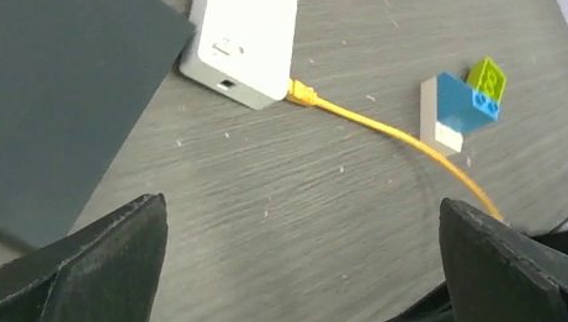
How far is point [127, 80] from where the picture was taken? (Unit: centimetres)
28.9cm
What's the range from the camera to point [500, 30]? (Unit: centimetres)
59.5cm
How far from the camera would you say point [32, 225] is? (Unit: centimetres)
24.3cm
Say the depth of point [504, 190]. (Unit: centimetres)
50.5cm
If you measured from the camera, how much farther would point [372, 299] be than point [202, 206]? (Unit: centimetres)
5.2cm
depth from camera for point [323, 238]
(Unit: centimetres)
36.5cm
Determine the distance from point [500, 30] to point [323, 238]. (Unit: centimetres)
37.8cm
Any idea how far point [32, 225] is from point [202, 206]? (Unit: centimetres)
10.1cm
